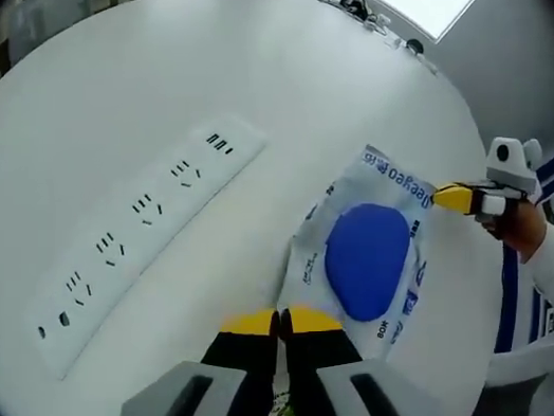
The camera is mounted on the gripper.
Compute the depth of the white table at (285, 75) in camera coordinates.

26.8 cm or so.

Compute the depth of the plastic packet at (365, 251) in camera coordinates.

16.8 cm or so.

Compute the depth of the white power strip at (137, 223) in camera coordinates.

14.0 cm or so.

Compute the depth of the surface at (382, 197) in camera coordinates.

20.1 cm or so.

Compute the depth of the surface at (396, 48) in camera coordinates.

70.0 cm or so.

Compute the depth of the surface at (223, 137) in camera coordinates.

19.3 cm or so.

